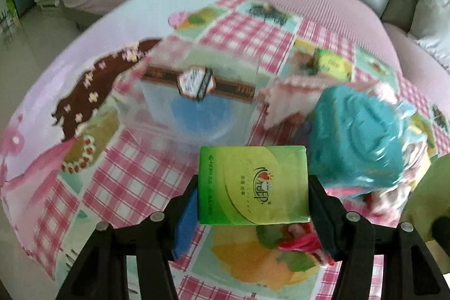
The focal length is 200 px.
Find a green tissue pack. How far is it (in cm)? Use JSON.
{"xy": [254, 185], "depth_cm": 10.4}
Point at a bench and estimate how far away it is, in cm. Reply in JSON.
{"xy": [103, 164], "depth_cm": 15.2}
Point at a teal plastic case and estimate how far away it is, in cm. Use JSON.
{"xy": [353, 132], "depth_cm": 12.0}
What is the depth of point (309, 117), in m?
0.167
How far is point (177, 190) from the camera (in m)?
0.164
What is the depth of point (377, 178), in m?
0.113
